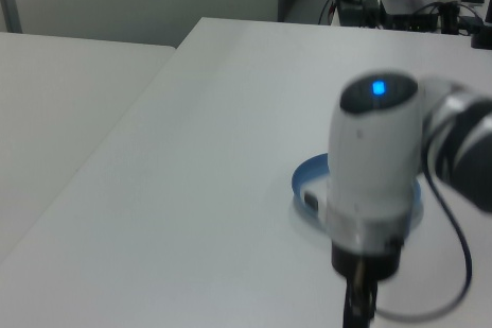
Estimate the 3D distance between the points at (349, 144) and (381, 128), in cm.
3.5
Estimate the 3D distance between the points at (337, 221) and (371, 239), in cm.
3.8
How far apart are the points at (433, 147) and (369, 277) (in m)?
0.159
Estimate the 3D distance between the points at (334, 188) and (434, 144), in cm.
10.4
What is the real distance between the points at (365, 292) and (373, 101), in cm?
23.1
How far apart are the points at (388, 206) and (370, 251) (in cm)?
5.7
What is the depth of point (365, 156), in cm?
60.8
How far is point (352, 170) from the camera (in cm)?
62.5
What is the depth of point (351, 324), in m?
0.709
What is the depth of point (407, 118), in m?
0.588
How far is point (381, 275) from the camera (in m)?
0.702
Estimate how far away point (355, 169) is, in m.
0.622
